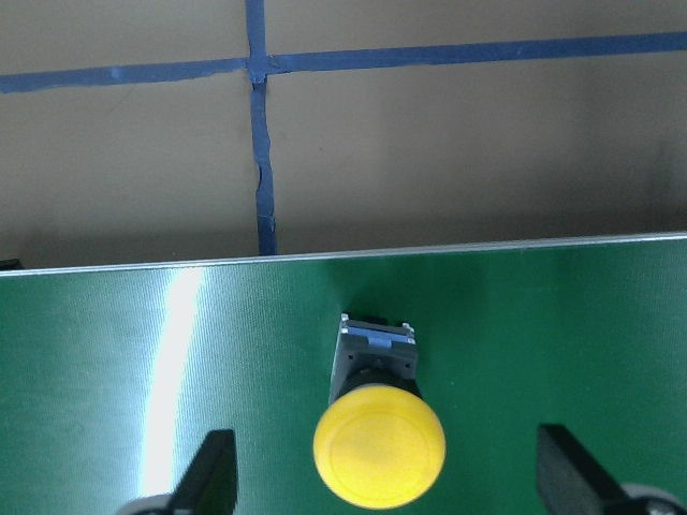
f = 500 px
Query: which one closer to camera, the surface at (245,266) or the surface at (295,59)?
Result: the surface at (245,266)
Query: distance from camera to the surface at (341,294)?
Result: 21.6 cm
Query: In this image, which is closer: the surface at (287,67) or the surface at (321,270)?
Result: the surface at (321,270)
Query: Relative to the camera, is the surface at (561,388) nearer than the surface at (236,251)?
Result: yes
